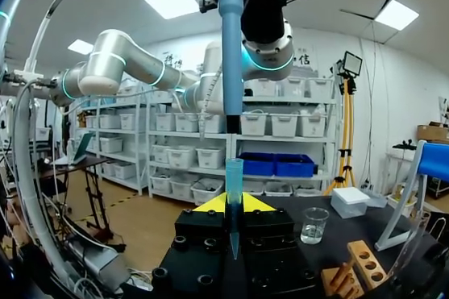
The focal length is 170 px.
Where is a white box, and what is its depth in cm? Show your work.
Location: (211, 158)
Edges: (210, 147), (210, 168)
Apparent size = 168 − 147 = 21 px
True size ≈ 24.2 cm
Distance = focal length × true size ÷ apparent size = 170 × 24.2 ÷ 21 = 195.9 cm
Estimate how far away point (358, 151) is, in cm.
201.0
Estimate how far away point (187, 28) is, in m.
2.341
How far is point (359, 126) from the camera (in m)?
2.003
